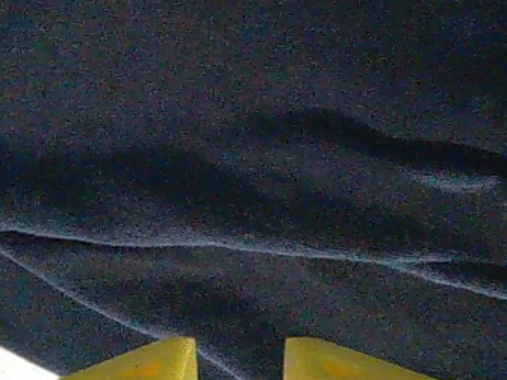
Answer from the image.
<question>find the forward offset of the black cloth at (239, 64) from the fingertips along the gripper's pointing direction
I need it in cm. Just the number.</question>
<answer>6.7</answer>
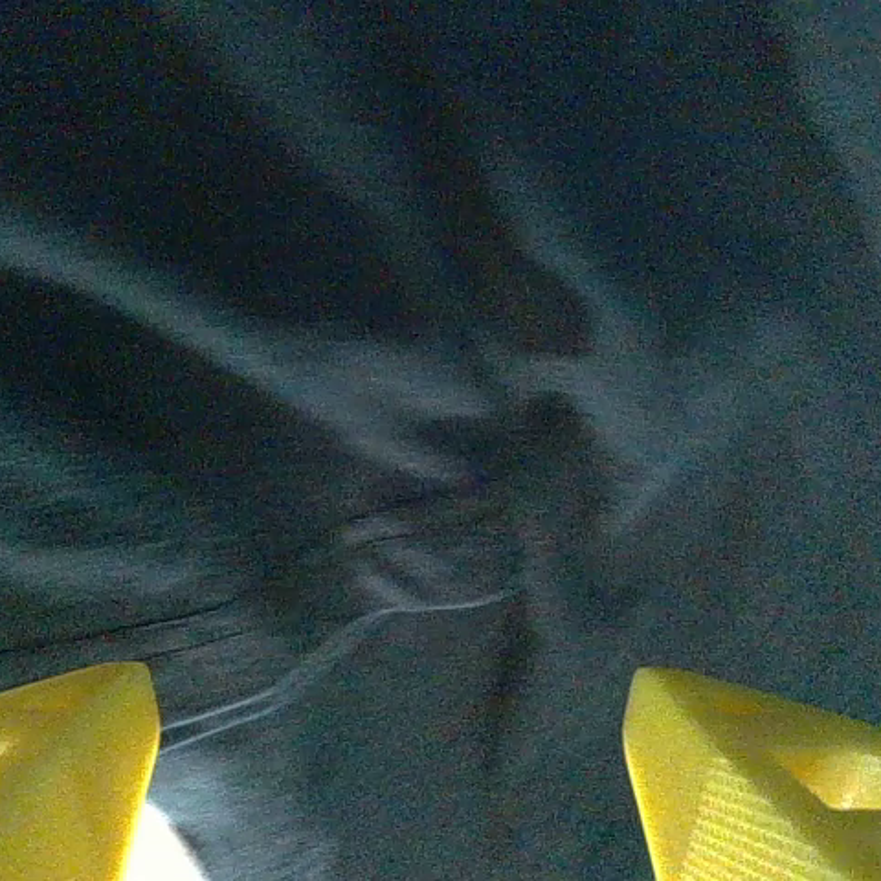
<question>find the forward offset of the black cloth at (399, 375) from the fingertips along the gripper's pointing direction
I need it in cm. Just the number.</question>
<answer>5.2</answer>
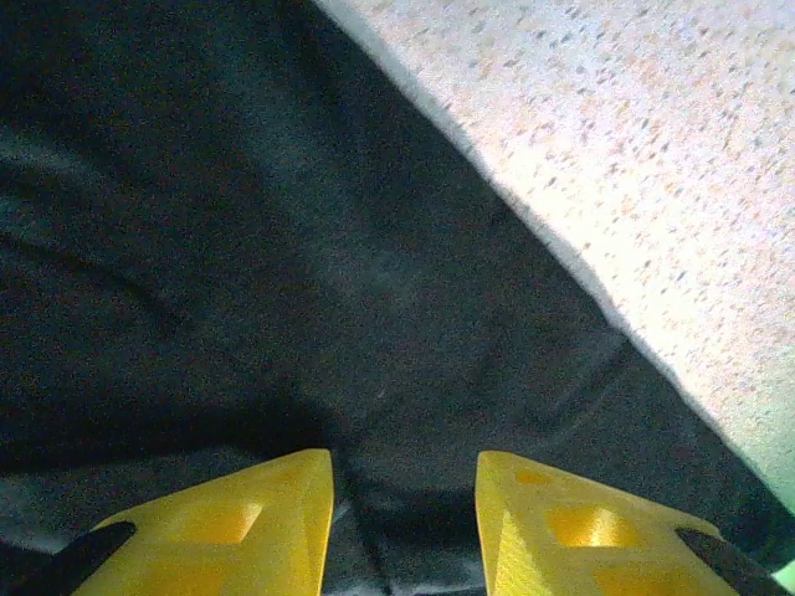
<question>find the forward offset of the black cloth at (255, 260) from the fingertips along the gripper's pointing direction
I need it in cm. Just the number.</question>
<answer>6.6</answer>
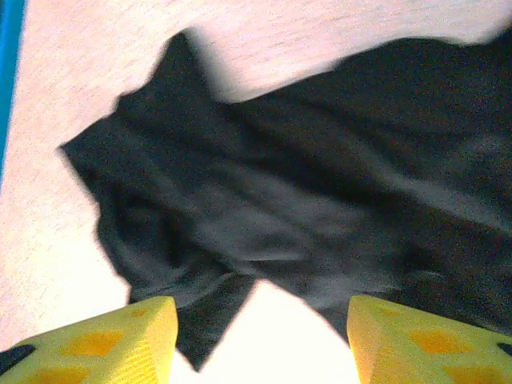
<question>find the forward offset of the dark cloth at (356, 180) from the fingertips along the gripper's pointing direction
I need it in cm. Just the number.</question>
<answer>14.2</answer>
